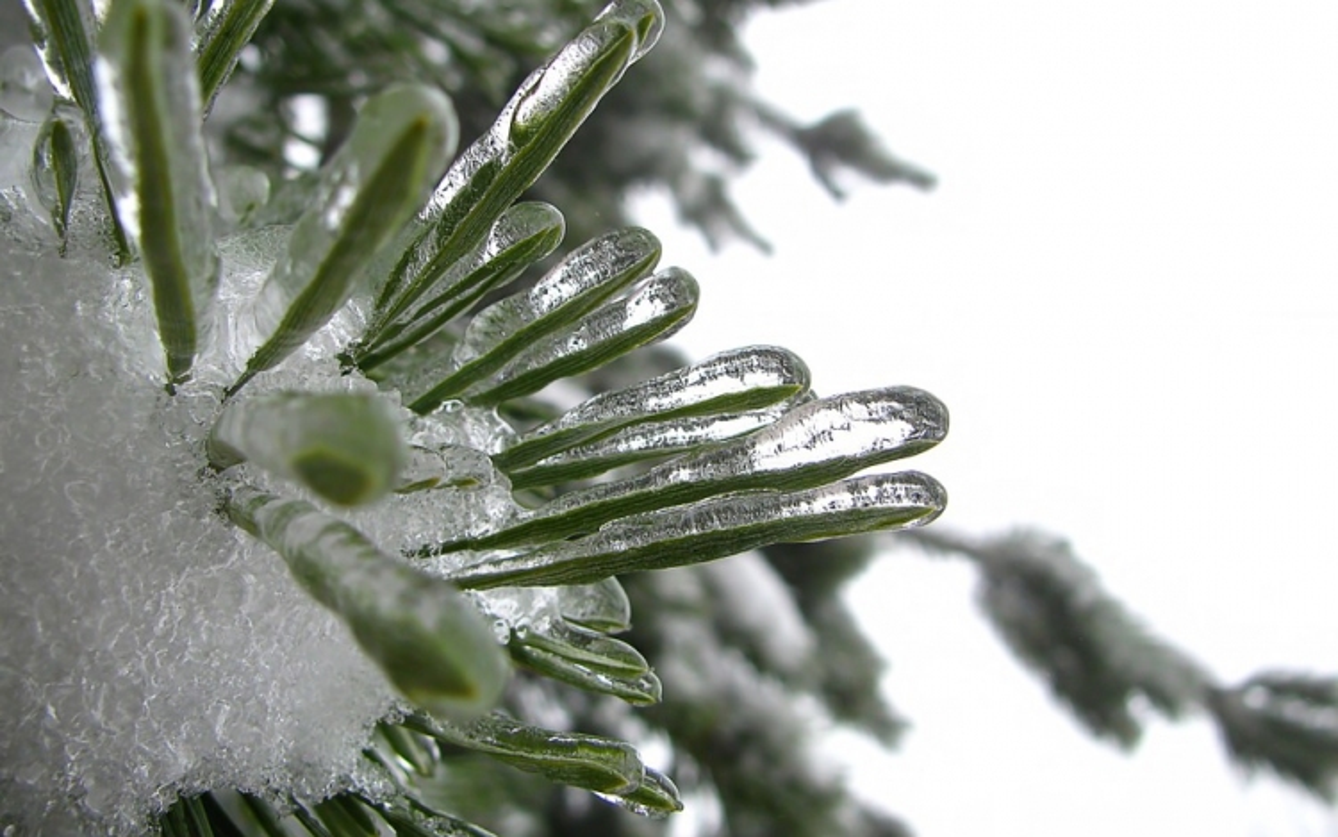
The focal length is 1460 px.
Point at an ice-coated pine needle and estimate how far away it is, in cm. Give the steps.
Pixel: (748, 463)
Edge pixels: (437, 548), (944, 409)
Size in pixels = sqrt((944 - 437)^2 + (548 - 409)^2) = 526 px
Actual size: about 2.8 cm
Distance = focal length * actual size / size in pixels = 1460 * 2.8 / 526 = 7.8 cm
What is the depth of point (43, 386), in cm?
7.6
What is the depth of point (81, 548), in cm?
7.5
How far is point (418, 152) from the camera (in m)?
0.056
